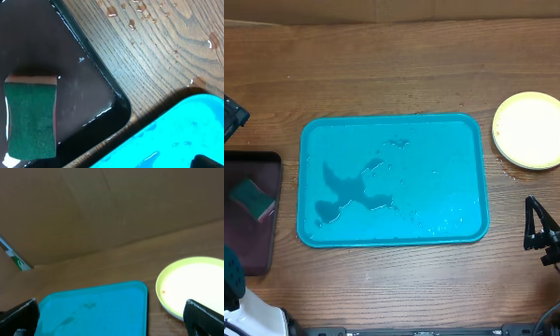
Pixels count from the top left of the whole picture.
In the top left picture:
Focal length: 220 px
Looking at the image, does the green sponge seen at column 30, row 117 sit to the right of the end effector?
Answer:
no
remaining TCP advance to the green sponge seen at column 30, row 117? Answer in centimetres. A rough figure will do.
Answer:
About 12 centimetres.
